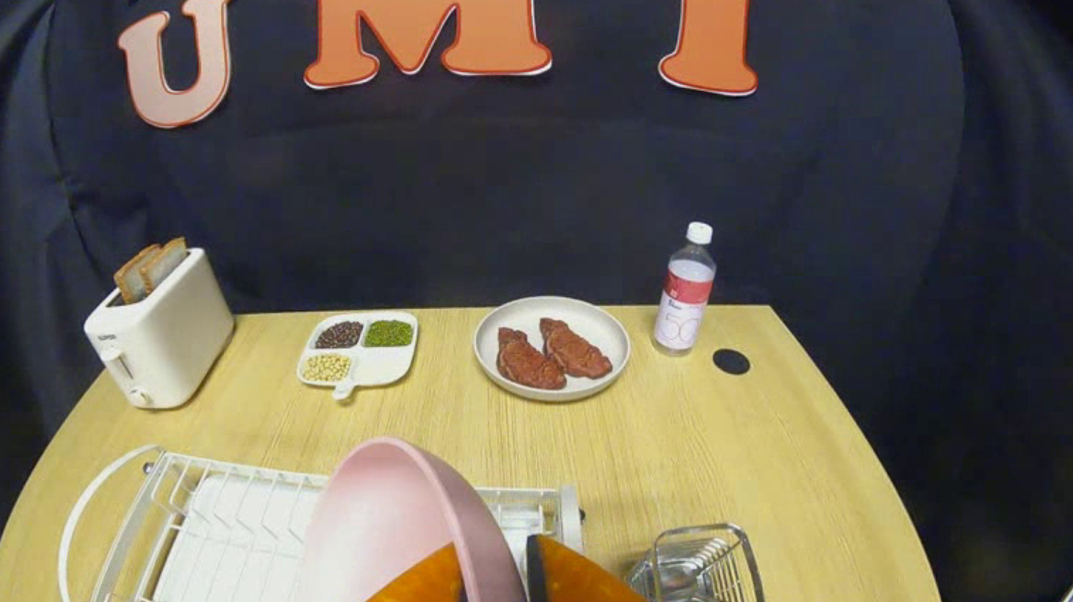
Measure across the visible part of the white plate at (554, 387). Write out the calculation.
Actual size ≈ 19.5 cm
Edges: (475, 349), (630, 349)
Size in the image = 630 - 475 = 155 px
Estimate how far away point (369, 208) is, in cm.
66.6
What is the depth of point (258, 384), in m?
0.553
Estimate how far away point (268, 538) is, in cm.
36.0
